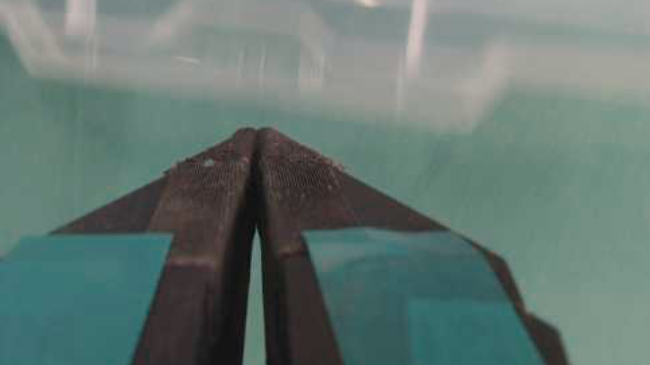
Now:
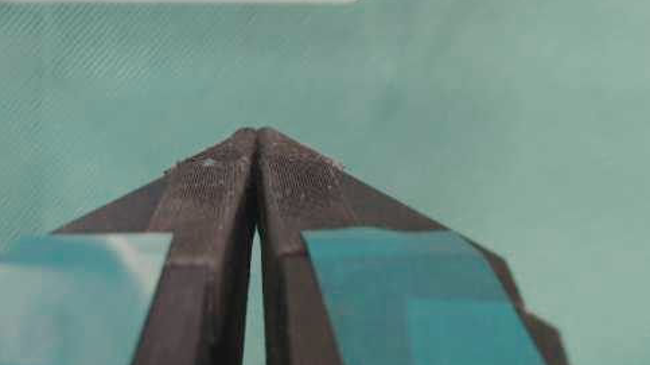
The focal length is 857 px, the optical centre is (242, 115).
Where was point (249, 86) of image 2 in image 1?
hidden
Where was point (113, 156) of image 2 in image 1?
hidden
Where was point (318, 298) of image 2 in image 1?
on the gripper
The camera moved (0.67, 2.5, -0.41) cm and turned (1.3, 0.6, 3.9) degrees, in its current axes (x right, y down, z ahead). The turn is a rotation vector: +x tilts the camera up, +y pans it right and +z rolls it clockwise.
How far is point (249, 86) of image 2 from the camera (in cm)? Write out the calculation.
Match in image 1: hidden, so can't triangulate
Estimated depth ~ 22.2 cm
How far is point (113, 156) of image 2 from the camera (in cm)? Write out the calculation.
Match in image 1: hidden, so can't triangulate
Estimated depth ~ 22.2 cm
